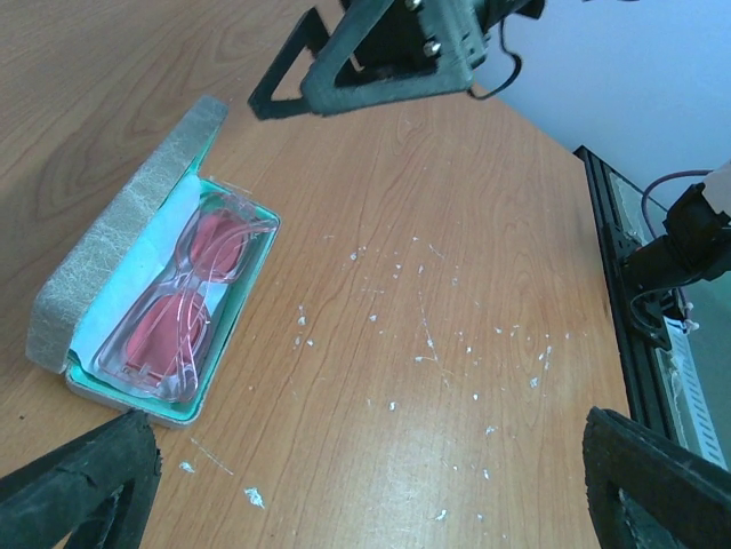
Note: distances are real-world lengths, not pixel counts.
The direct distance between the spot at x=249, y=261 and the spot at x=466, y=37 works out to 0.18 m.
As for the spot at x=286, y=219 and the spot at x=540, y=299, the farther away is the spot at x=540, y=299.
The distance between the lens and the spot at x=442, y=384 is 0.34 m.
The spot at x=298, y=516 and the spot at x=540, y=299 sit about 0.34 m from each other.
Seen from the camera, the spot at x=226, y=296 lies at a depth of 0.28 m.
